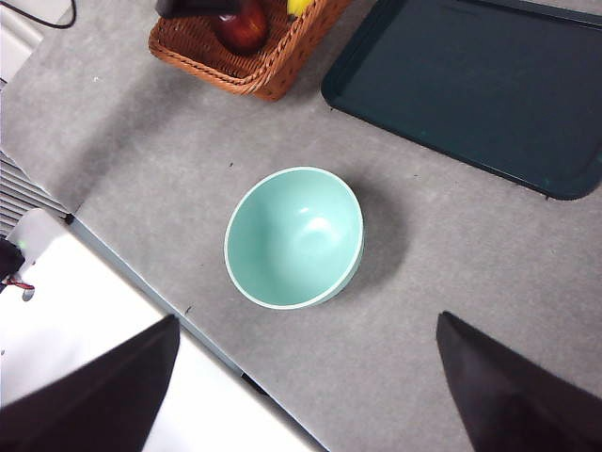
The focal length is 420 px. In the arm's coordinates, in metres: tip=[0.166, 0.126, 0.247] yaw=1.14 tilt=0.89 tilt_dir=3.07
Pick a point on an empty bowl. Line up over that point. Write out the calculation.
Empty bowl: at (294, 237)
Going straight down, the gripper lands at: (428, 390)
Offset right in the picture ≈ -0.105 m
Offset up in the picture ≈ 0.132 m
Picture right, in the arm's axes = (cos(yaw), sin(yaw)) = (cos(1.14), sin(1.14)) = (0.418, 0.909)
Picture up, in the arm's axes = (-sin(yaw), cos(yaw)) = (-0.909, 0.418)
Move = offset right × picture right + offset up × picture up = -0.105 × (0.418, 0.909) + 0.132 × (-0.909, 0.418) = (-0.164, -0.040) m
Goal = tip + move = (0.166, 0.126) + (-0.164, -0.040) = (0.002, 0.086) m
Distance to move = √((-0.164)² + (-0.040)²) = 0.169 m
Lined up before moving (within 0.02 m)? 0.169 ≥ 0.02, so no
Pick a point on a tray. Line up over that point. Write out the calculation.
Tray: at (469, 85)
Going straight down, the gripper lands at: (428, 390)
Offset right in the picture ≈ 0.066 m
Offset up in the picture ≈ 0.253 m
Picture right, in the arm's axes = (cos(yaw), sin(yaw)) = (cos(1.14), sin(1.14)) = (0.418, 0.909)
Picture up, in the arm's axes = (-sin(yaw), cos(yaw)) = (-0.909, 0.418)
Move = offset right × picture right + offset up × picture up = 0.066 × (0.418, 0.909) + 0.253 × (-0.909, 0.418) = (-0.202, 0.166) m
Goal = tip + move = (0.166, 0.126) + (-0.202, 0.166) = (-0.036, 0.292) m
Distance to move = √((-0.202)² + 0.166²) = 0.261 m
Lined up before moving (within 0.02 m)? 0.261 ≥ 0.02, so no
